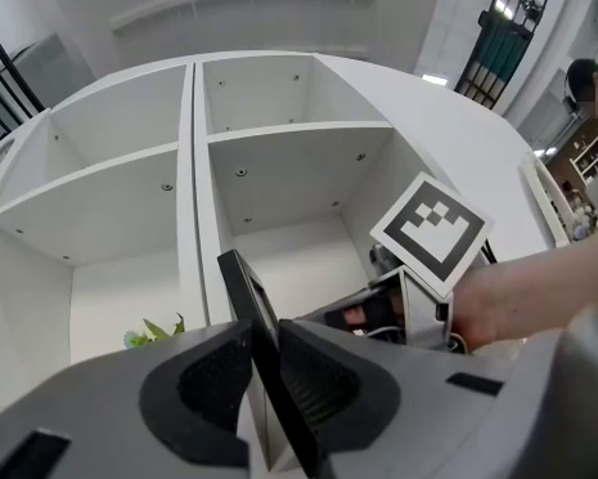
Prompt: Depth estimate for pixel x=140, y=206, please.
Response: Its depth is about 218 millimeters.

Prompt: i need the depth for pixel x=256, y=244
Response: Around 394 millimeters.

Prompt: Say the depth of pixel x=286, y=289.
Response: 368 millimeters from the camera.

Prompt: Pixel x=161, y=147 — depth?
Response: About 168 millimeters.

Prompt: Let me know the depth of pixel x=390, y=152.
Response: About 270 millimeters.

